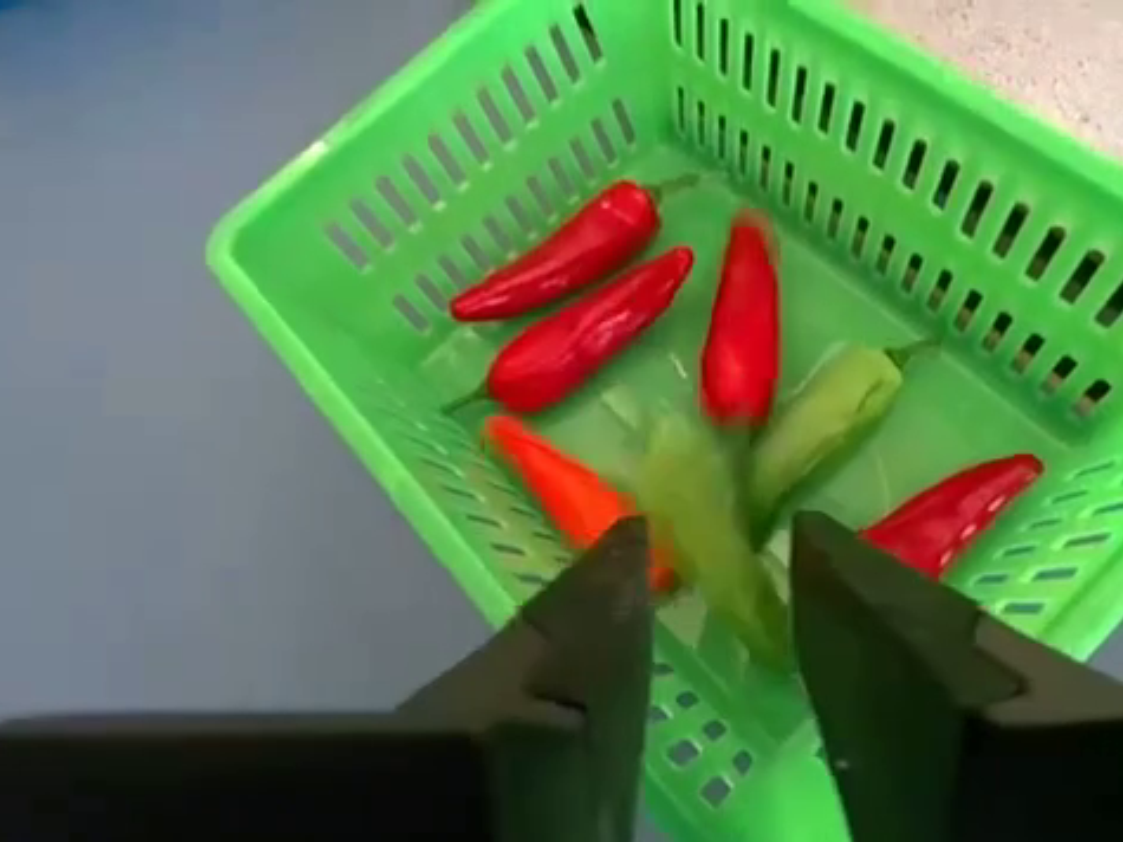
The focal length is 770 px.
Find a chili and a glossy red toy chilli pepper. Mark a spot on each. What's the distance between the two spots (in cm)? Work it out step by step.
Chili: at (580, 500), depth ≈ 15.9 cm
Glossy red toy chilli pepper: at (570, 344), depth ≈ 17.3 cm
Difference across the image ≈ 3.4 cm
Depth difference = 17.3 - 15.9 = 1.4 cm
Straight-line distance = √(difference across the image² + depth difference²) = √(3.4² + 1.4²) = 3.7 cm
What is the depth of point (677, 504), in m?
0.16
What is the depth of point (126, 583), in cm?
19.3
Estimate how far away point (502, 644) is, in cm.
6.8
